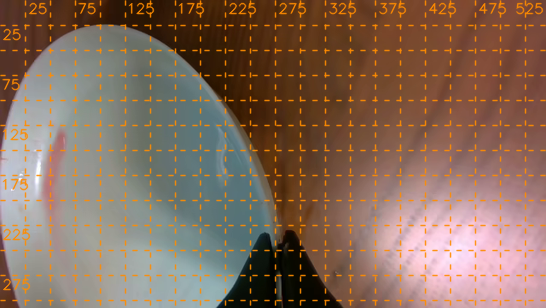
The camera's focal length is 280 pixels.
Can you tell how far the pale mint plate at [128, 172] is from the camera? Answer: 5.0 in
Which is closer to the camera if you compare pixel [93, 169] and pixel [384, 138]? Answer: pixel [93, 169]
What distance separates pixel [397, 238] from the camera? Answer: 7.0 in
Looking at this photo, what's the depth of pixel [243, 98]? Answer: 7.2 in
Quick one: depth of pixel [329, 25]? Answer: 6.6 in
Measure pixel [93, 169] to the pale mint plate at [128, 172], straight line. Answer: 0.8 in
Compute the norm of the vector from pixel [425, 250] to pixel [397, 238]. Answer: 0.7 in
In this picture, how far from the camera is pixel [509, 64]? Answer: 6.0 in
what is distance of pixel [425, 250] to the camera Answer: 6.9 in
